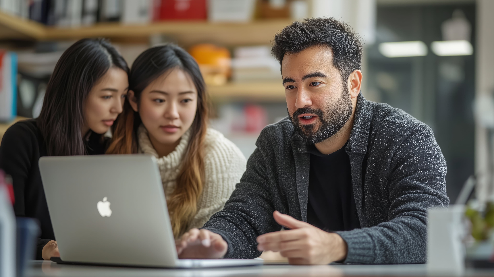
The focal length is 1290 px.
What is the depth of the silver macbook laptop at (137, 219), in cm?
221.8
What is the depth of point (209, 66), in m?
3.816
